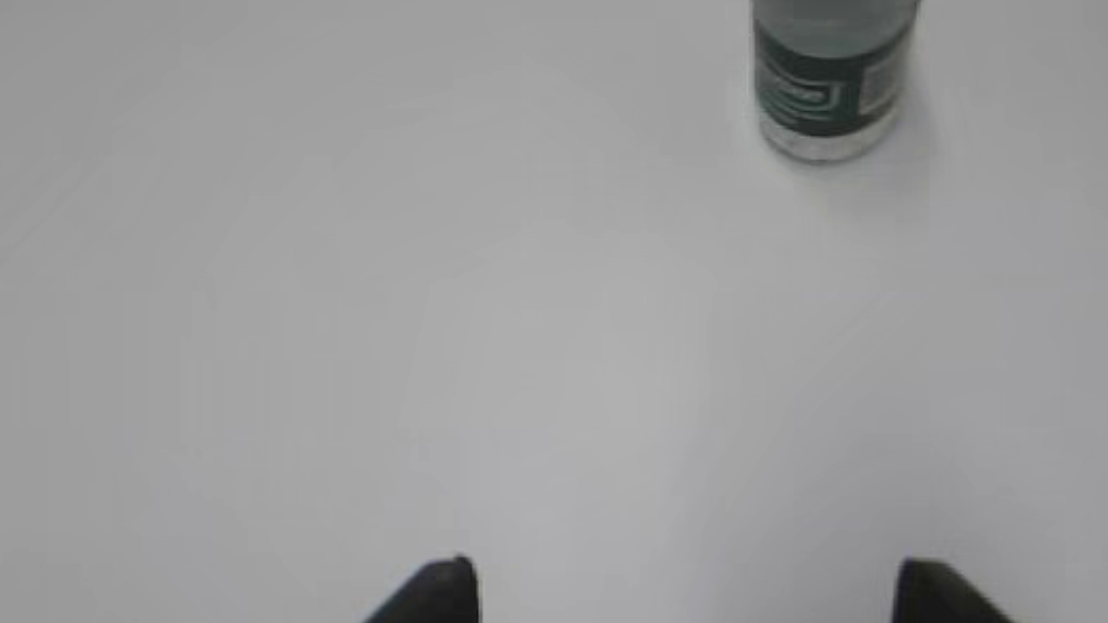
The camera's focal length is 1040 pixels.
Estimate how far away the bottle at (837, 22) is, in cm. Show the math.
Real size ≈ 5.2 cm
Opposite edges: (753, 22), (913, 22)
Size in pixels = 913 − 753 = 160 px
Distance from the camera = focal length × real size / size in pixels = 1040 × 5.2 / 160 = 33.8 cm
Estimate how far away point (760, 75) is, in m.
0.385
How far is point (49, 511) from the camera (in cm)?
40.5
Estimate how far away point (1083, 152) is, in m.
0.408
